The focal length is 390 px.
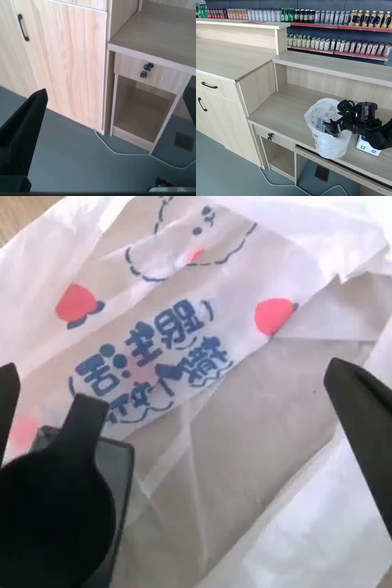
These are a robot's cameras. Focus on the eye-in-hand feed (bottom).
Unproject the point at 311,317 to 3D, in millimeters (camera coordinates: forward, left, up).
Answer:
(264, -73, 48)

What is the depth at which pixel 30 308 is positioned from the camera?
0.199 meters

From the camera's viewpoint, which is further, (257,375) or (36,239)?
(257,375)

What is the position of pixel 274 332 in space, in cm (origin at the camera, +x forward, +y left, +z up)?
(26.3, -4.9, 3.9)

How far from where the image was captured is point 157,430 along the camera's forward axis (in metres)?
0.239

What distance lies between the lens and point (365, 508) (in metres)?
0.200

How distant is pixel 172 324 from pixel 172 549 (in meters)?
0.135

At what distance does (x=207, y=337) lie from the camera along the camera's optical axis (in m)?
0.259

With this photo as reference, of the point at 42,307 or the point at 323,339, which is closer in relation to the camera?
the point at 42,307

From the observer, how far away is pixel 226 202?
0.209 m

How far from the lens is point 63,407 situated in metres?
0.210

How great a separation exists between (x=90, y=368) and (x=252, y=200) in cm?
12.5

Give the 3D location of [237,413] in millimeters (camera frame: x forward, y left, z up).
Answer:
(248, -24, -13)

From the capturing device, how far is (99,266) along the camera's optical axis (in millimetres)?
222

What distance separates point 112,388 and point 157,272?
0.076 m

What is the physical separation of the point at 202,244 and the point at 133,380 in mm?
89

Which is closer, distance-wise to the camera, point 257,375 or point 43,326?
point 43,326

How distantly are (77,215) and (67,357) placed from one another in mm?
77

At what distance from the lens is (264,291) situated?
0.839ft

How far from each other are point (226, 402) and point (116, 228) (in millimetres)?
122

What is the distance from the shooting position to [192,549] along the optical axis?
216mm
